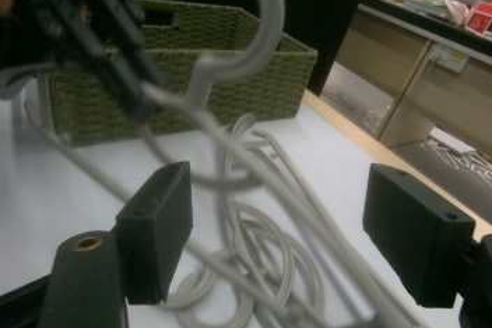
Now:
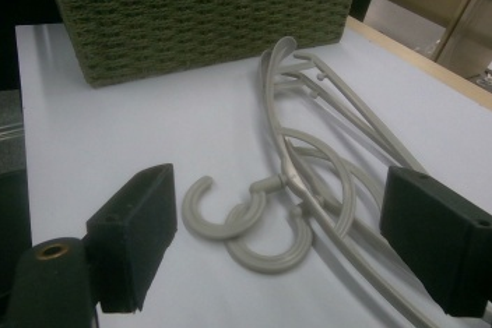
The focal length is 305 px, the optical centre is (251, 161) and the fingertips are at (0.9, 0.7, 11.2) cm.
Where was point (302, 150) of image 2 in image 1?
[251, 223]
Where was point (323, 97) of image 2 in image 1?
[275, 172]
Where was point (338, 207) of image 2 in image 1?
[279, 279]
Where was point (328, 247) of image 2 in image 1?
[267, 317]
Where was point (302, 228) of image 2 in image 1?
[245, 300]
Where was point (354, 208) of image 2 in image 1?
[292, 279]
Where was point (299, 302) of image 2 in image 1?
out of view
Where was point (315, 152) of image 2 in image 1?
[262, 225]
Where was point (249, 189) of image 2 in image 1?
[202, 260]
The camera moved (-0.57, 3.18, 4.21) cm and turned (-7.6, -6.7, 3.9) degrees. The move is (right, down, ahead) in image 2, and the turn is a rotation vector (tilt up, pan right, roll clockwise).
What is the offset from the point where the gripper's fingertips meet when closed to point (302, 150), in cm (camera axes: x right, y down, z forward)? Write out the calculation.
In image 1: (251, 223)
Lens distortion: small
Corrected for the turn = (251, 223) rotated by (7.6, 6.7, -3.9) degrees = (289, 181)
Parallax in y = 181 - 150 = 31 px
Pixels from centre = 181 - 161 = 20 px
Depth = (focal length * move down - pixels from centre * move ahead) / parallax = (305 * 3.18 - 20 * 4.21) / 31 = (969.9 - 84.2) / 31 = 885.7 / 31 = 28.6 cm
Right of the camera = (x - centre x) * depth / focal length = (302 - 251) * 28.6 / 305 = 4.8 cm
Down from the camera = (y - centre y) * depth / focal length = (150 - 161) * 28.6 / 305 = -1.0 cm
Offset = (right, down, depth) - fingertips = (4.8, -1.0, 28.6) - (0.9, 0.7, 11.2) = (3.9, -1.7, 17.4) cm
Between the fingers? no
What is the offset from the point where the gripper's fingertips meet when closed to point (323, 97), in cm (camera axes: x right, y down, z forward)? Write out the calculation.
In image 1: (275, 172)
Lens distortion: small
Corrected for the turn = (275, 172) rotated by (7.6, 6.7, -3.9) degrees = (311, 128)
Parallax in y = 128 - 97 = 31 px
Pixels from centre = 128 - 161 = -33 px
Depth = (focal length * move down - pixels from centre * move ahead) / parallax = (305 * 3.18 - (-33) * 4.21) / 31 = (969.9 - (-138.93)) / 31 = 1108.83 / 31 = 35.8 cm
Right of the camera = (x - centre x) * depth / focal length = (323 - 251) * 35.8 / 305 = 8.5 cm
Down from the camera = (y - centre y) * depth / focal length = (97 - 161) * 35.8 / 305 = -7.5 cm
Offset = (right, down, depth) - fingertips = (8.5, -7.5, 35.8) - (0.9, 0.7, 11.2) = (7.6, -8.2, 24.6) cm
Between the fingers? no
